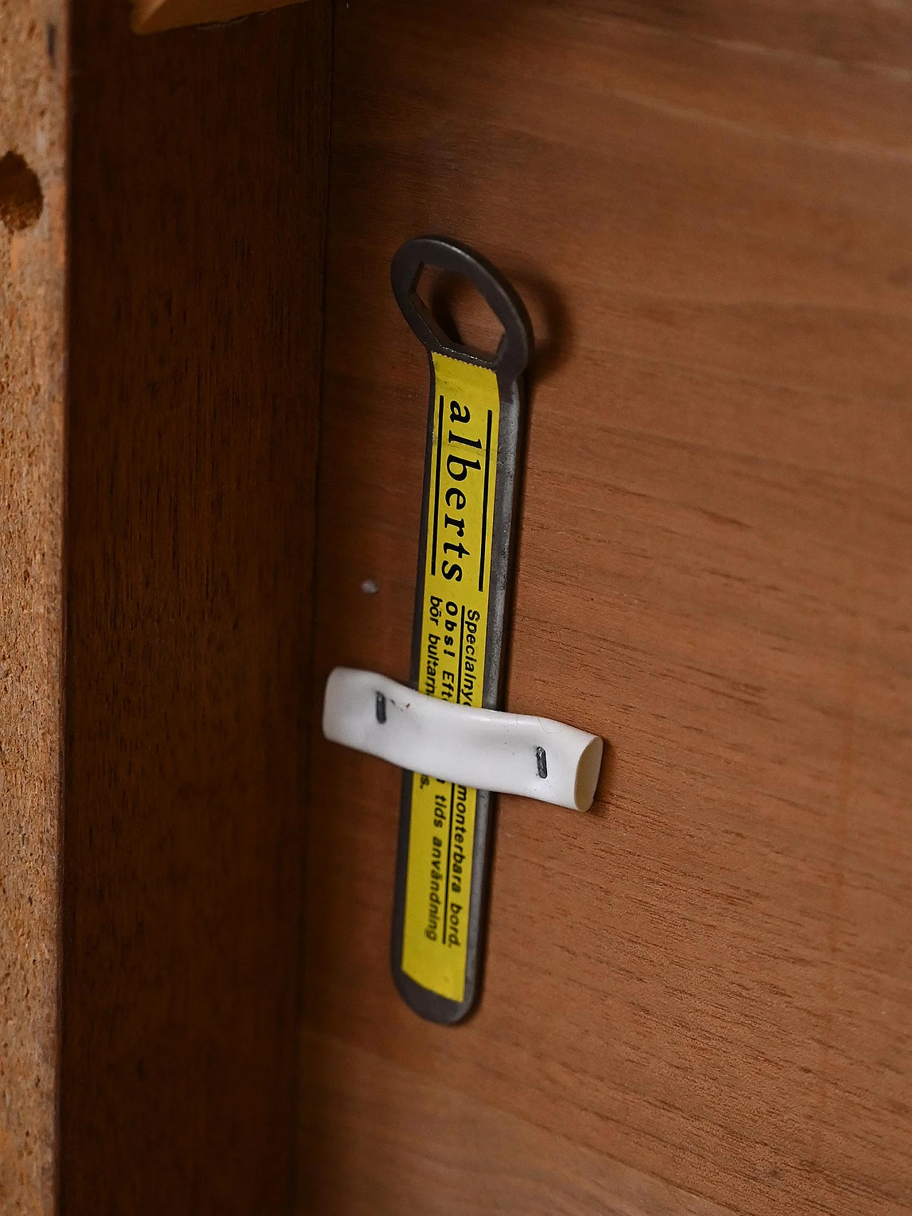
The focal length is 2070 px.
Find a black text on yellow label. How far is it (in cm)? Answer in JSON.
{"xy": [452, 665], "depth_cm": 31.7}
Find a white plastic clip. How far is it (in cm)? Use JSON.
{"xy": [462, 741], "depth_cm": 31.5}
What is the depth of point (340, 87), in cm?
30.9
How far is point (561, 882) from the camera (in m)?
0.318
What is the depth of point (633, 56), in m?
0.284
